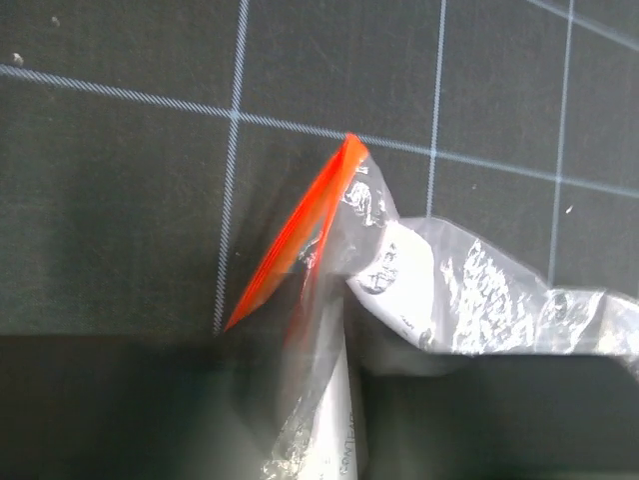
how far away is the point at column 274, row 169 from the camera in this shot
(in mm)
179

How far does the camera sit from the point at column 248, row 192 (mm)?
175

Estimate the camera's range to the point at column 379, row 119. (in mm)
200

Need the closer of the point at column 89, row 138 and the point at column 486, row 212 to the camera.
point at column 89, row 138

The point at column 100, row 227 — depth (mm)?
152

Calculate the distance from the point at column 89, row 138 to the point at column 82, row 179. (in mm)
16

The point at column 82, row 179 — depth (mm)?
149

